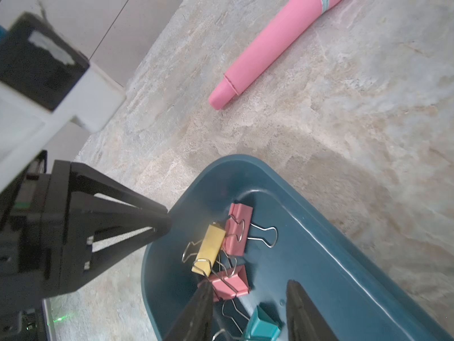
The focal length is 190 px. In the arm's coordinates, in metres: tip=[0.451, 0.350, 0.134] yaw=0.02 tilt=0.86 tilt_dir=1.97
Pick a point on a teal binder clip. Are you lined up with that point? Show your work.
Teal binder clip: pixel (261, 326)
Going straight down, the gripper lands at: (293, 269)
Offset right in the image ≈ -0.028 m
Offset up in the image ≈ -0.043 m
Image right, in the arm's axes = (cos(yaw), sin(yaw)) = (cos(0.02), sin(0.02)) = (1.000, 0.020)
Image up, in the arm's axes = (-sin(yaw), cos(yaw)) = (-0.020, 1.000)
Move = offset right × image right + offset up × image up = -0.028 × (1.000, 0.020) + (-0.043) × (-0.020, 1.000) = (-0.027, -0.044) m
Target = tip + move = (0.451, 0.350) + (-0.027, -0.044) = (0.424, 0.306) m
Length of the move = √((-0.027)² + (-0.044)²) = 0.052 m
Lined up (within 0.02 m)? 0.052 ≥ 0.02, so no
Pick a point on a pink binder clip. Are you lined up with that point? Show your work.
Pink binder clip: pixel (231, 283)
Going straight down, the gripper lands at: (293, 269)
Offset right in the image ≈ -0.062 m
Offset up in the image ≈ -0.014 m
Image right, in the arm's axes = (cos(yaw), sin(yaw)) = (cos(0.02), sin(0.02)) = (1.000, 0.020)
Image up, in the arm's axes = (-sin(yaw), cos(yaw)) = (-0.020, 1.000)
Move = offset right × image right + offset up × image up = -0.062 × (1.000, 0.020) + (-0.014) × (-0.020, 1.000) = (-0.062, -0.015) m
Target = tip + move = (0.451, 0.350) + (-0.062, -0.015) = (0.389, 0.335) m
Length of the move = √((-0.062)² + (-0.015)²) = 0.064 m
Lined up (within 0.02 m)? 0.064 ≥ 0.02, so no
